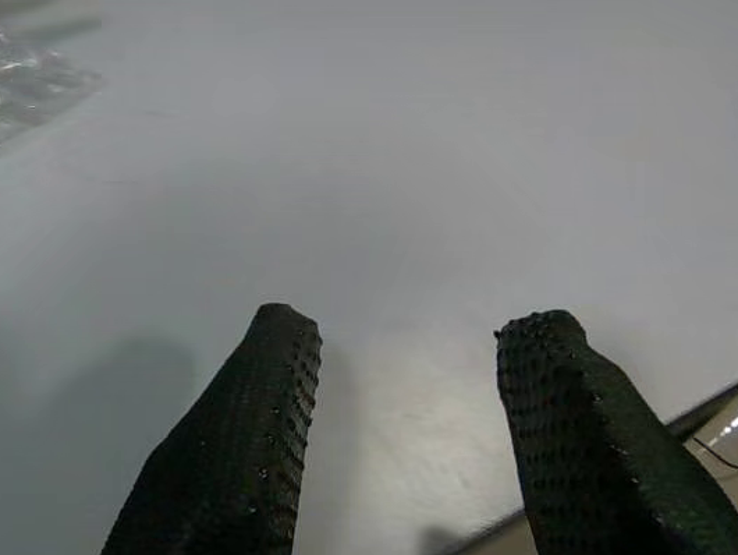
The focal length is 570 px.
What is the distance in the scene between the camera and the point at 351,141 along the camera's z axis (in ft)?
0.64

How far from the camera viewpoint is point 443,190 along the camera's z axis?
18.5 centimetres

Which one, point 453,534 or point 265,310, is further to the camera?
point 453,534

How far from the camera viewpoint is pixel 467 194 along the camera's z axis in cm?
18.4

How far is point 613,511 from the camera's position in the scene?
0.06 meters

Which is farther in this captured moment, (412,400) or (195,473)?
(412,400)

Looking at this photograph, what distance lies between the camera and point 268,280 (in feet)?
0.52

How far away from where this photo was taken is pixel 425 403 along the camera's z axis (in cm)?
14.0

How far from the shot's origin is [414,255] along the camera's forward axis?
16.7 cm

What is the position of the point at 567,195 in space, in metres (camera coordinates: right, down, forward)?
(0.065, -0.027, 0.188)

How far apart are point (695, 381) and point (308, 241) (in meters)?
0.11

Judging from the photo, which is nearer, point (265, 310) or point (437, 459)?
point (265, 310)

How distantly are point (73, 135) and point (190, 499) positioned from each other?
0.530ft

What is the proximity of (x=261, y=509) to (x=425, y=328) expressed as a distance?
0.09m

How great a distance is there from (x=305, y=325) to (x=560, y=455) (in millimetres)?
39

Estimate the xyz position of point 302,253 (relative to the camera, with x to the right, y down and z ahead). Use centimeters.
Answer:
(-1.9, -0.7, 16.6)

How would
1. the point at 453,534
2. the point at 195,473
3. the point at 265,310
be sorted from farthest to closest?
the point at 453,534, the point at 265,310, the point at 195,473

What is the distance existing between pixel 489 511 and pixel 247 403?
0.258 feet

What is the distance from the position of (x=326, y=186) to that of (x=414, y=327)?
57 mm

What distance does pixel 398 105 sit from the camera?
8.24 inches

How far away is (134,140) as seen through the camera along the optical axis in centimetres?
18.8

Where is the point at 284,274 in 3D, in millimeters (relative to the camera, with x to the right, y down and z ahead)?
(-24, -1, 161)

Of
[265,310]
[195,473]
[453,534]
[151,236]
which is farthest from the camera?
[151,236]
